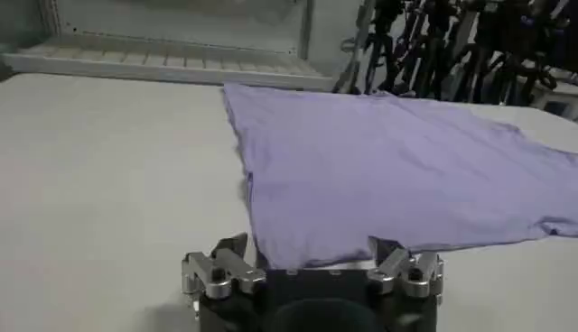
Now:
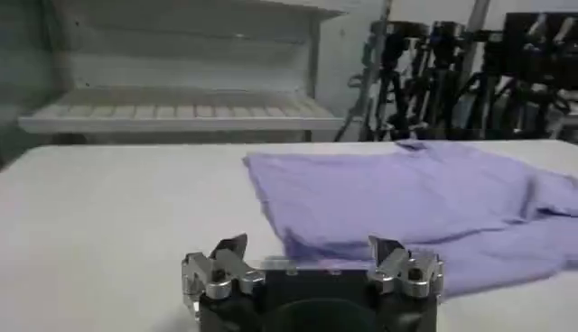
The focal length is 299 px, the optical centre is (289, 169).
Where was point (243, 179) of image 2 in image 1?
[224, 112]
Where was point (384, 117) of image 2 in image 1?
[373, 82]
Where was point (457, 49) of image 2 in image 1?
[452, 18]
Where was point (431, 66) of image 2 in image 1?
[424, 33]
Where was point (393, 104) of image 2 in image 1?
[383, 69]
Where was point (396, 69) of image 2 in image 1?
[389, 33]
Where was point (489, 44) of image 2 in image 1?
[484, 14]
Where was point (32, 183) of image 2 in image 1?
[19, 99]
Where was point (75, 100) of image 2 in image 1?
[62, 43]
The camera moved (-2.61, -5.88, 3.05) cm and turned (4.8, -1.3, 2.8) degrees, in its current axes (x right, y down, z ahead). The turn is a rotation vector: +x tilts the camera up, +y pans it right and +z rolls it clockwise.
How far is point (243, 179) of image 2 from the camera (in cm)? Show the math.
Same point in image 1: (224, 112)
Lens distortion: small
Without the rotation = (224, 112) rotated by (-4.8, 1.3, -2.8) degrees = (230, 141)
Disparity in y = 141 - 179 = -38 px
Pixels from centre = 141 - 169 = -28 px
Depth = (focal length · move down - pixels from centre · move ahead) / disparity = (299 · (-5.88) - (-28) · 3.05) / (-38) = (-1758.12 - (-85.4)) / (-38) = -1672.72 / (-38) = 44.0 cm
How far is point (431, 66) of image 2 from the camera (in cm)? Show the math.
Same point in image 1: (424, 33)
Lens distortion: small
Without the rotation = (424, 33) rotated by (-4.8, 1.3, -2.8) degrees = (421, 55)
Disparity in y = 55 - 66 = -11 px
Pixels from centre = 55 - 169 = -114 px
Depth = (focal length · move down - pixels from centre · move ahead) / disparity = (299 · (-5.88) - (-114) · 3.05) / (-11) = (-1758.12 - (-347.7)) / (-11) = -1410.42 / (-11) = 128.2 cm
